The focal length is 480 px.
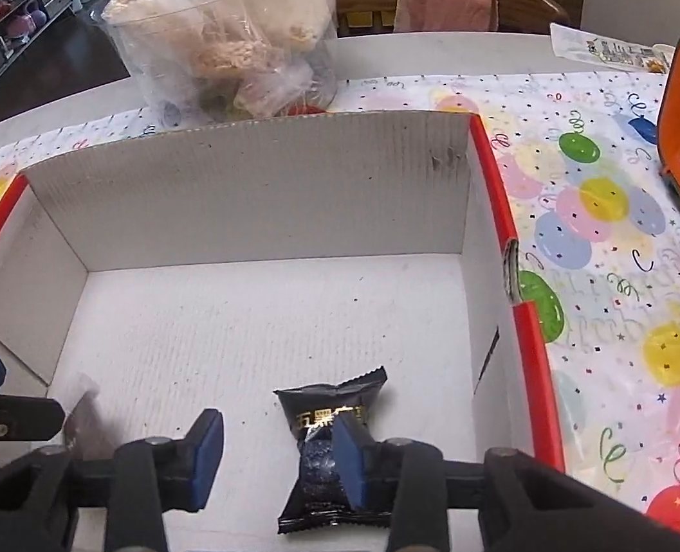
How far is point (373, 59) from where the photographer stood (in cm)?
48.8

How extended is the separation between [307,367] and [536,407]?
0.512 feet

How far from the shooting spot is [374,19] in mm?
720

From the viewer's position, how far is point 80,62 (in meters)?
2.53

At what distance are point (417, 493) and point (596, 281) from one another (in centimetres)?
26.3

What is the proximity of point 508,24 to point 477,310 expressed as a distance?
22.66 inches

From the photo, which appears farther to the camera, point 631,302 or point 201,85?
point 201,85

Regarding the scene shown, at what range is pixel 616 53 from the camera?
1.553ft

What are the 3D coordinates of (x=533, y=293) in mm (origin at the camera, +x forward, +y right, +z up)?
(285, 122, -9)

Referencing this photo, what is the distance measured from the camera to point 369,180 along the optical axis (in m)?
0.27

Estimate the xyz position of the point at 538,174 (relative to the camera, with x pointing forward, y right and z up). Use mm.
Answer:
(353, 158, 81)

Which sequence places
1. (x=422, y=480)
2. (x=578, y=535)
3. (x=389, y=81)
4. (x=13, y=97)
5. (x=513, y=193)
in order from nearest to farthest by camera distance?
1. (x=578, y=535)
2. (x=422, y=480)
3. (x=513, y=193)
4. (x=389, y=81)
5. (x=13, y=97)

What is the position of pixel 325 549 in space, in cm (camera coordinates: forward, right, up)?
(20.3, -0.4, -13.0)

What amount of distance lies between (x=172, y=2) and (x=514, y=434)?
0.35 metres

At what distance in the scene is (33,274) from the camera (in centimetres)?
26.6

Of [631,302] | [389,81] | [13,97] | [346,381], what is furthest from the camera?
[13,97]

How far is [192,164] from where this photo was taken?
10.33 inches

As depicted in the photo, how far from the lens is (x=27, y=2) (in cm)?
275.2

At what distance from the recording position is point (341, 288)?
0.989ft

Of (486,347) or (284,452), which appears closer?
(486,347)

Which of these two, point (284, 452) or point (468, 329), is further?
point (468, 329)

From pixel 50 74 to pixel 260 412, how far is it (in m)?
3.22

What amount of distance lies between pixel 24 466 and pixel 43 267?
0.25 m
